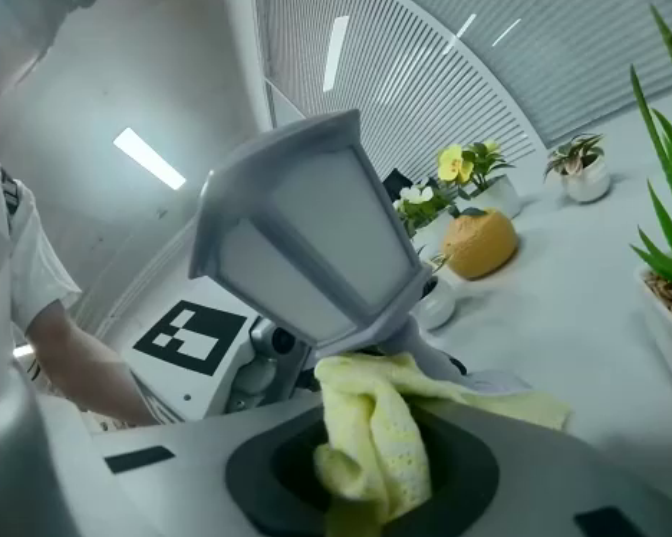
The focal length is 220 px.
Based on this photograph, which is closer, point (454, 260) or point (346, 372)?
point (346, 372)

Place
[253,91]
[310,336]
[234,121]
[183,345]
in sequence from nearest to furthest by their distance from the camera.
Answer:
[310,336] → [183,345] → [253,91] → [234,121]

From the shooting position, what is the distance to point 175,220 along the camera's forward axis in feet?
10.286

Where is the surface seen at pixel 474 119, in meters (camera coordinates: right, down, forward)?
(0.453, -0.520, 0.570)

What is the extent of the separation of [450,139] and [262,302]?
947 millimetres

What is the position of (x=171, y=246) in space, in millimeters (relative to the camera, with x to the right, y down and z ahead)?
(-2752, -390, 3253)

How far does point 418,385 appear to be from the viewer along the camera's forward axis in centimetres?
7.9

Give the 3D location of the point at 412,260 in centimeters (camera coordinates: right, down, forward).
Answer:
(2.5, -0.3, 6.8)

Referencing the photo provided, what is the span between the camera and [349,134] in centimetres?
5.6

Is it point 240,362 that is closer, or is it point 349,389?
point 349,389

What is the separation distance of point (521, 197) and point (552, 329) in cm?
33.9

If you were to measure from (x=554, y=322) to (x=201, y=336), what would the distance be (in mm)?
237

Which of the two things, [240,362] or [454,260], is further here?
[454,260]

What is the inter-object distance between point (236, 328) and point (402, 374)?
0.339 feet

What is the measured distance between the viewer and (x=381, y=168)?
123.8 centimetres

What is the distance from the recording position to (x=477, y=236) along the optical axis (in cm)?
21.1

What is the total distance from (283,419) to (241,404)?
1.80 inches

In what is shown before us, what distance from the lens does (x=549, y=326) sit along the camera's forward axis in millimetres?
109

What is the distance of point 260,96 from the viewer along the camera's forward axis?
71.02 inches

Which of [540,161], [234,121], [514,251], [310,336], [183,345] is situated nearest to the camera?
[310,336]

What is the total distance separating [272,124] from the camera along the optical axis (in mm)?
2088

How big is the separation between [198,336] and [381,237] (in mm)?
120

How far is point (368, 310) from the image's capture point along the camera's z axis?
0.060 meters
